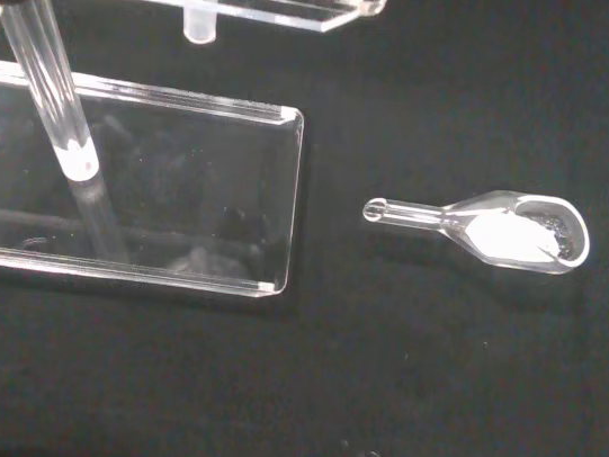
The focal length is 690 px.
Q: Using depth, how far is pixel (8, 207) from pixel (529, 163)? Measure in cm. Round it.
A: ~25 centimeters
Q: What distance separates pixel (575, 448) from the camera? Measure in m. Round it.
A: About 0.31 meters.
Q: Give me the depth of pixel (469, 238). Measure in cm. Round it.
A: Close to 33 centimeters.
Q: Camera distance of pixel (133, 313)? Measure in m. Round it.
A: I'd estimate 0.30 meters.
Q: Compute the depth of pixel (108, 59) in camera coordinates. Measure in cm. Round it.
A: The camera is 34 centimeters from pixel (108, 59).
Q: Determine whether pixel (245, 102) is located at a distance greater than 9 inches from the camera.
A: Yes
